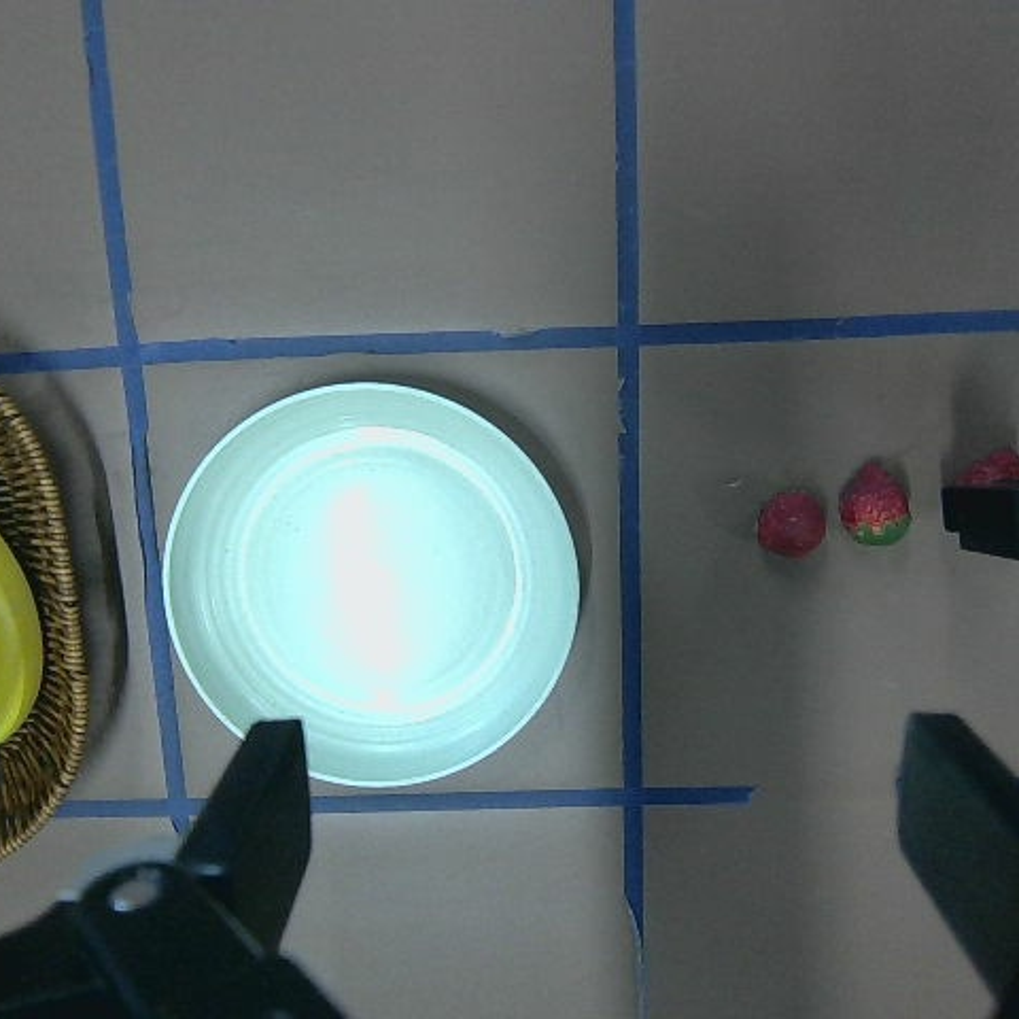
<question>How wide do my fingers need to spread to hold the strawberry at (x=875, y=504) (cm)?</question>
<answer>3.4 cm</answer>
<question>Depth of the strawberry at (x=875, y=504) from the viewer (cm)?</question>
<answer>45.6 cm</answer>
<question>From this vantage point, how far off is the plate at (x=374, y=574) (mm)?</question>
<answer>486 mm</answer>
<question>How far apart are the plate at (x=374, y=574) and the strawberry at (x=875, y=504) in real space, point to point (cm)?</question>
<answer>23.9 cm</answer>
